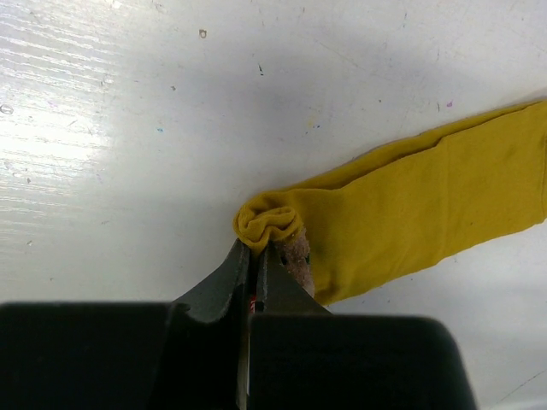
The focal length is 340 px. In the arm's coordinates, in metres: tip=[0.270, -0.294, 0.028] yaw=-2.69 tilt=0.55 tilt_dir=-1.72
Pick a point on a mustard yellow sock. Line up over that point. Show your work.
Mustard yellow sock: pixel (438, 192)
Going straight down, the gripper lands at: (248, 228)
Error right in the image ≈ 0.105 m
Error up in the image ≈ 0.009 m
Image right, in the arm's axes = (cos(yaw), sin(yaw)) = (cos(-2.69), sin(-2.69)) = (-0.900, -0.436)
Image up, in the arm's axes = (-sin(yaw), cos(yaw)) = (0.436, -0.900)
Move = error right × image right + error up × image up = 0.105 × (-0.900, -0.436) + 0.009 × (0.436, -0.900) = (-0.091, -0.054) m
Goal = tip + move = (0.270, -0.294) + (-0.091, -0.054) = (0.179, -0.348) m
Length of the move = √((-0.091)² + (-0.054)²) = 0.106 m
Lined up before the move (within 0.02 m)? 0.106 ≥ 0.02, so no
